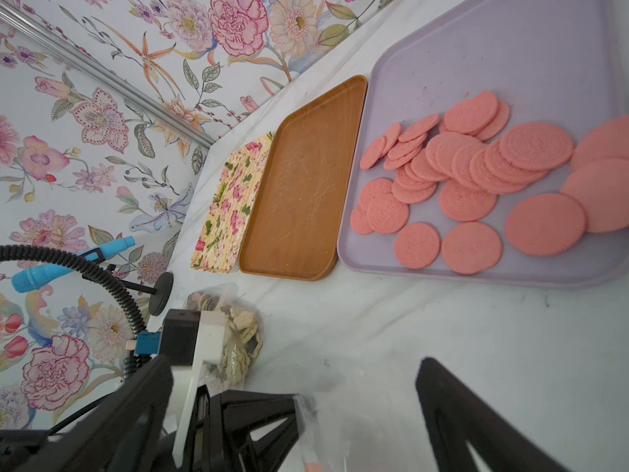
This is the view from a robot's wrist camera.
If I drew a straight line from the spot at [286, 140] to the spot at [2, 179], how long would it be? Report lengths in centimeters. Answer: 68.7 cm.
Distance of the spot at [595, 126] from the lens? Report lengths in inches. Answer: 7.8 in.
